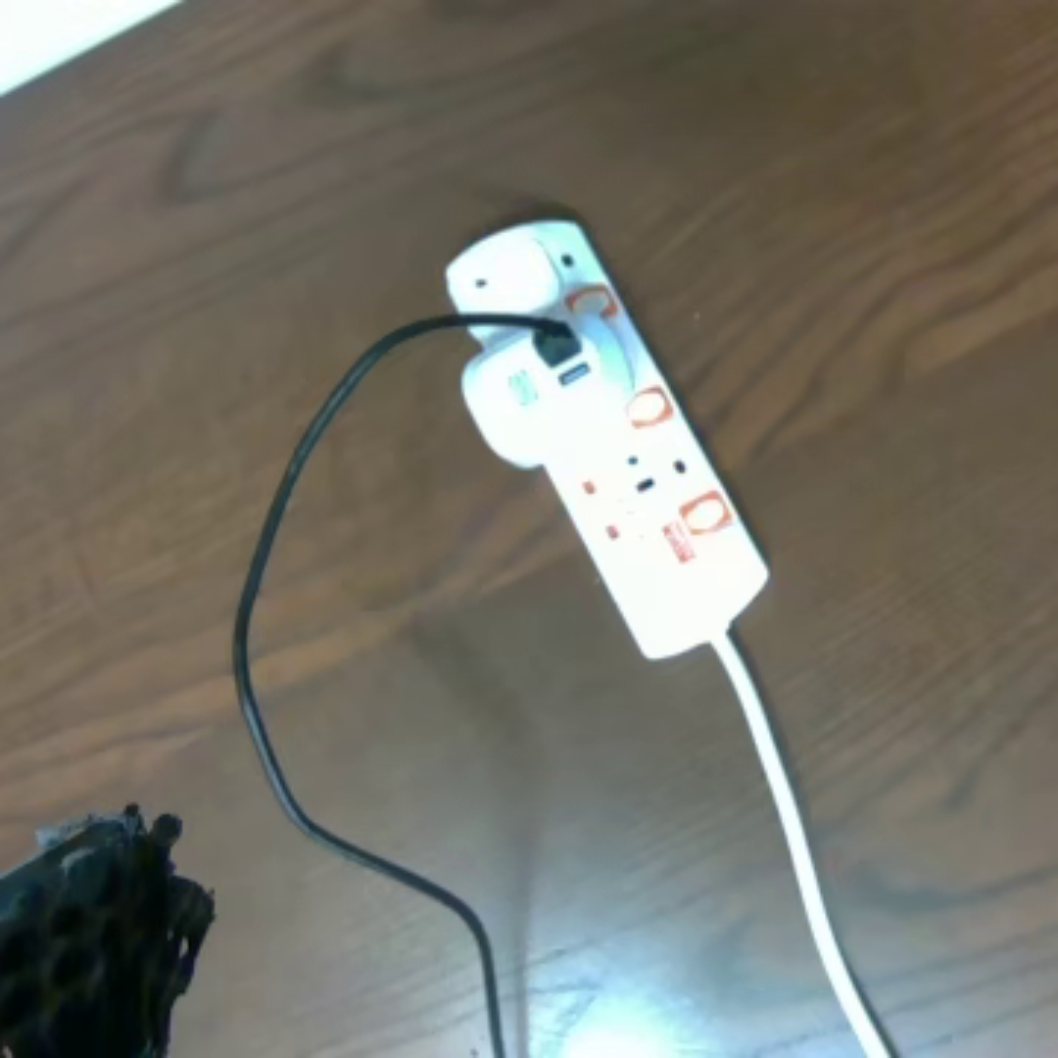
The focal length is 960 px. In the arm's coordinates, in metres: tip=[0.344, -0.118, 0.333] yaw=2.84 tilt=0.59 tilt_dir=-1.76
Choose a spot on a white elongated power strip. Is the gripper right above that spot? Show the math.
White elongated power strip: at (639, 483)
Spot straight below the gripper: (676, 722)
Offset right in the image ≈ -0.016 m
Offset up in the image ≈ 0.104 m
Image right, in the arm's axes = (cos(yaw), sin(yaw)) = (cos(2.84), sin(2.84)) = (-0.955, 0.297)
Image up, in the arm's axes = (-sin(yaw), cos(yaw)) = (-0.297, -0.955)
Move = offset right * image right + offset up * image up = -0.016 * (-0.955, 0.297) + 0.104 * (-0.297, -0.955) = (-0.016, -0.104) m
Goal = tip + move = (0.344, -0.118) + (-0.016, -0.104) = (0.328, -0.222) m
Distance to move = sqrt((-0.016)^2 + (-0.104)^2) = 0.105 m
Lined up (within 0.02 m)? 0.105 >= 0.02, so no
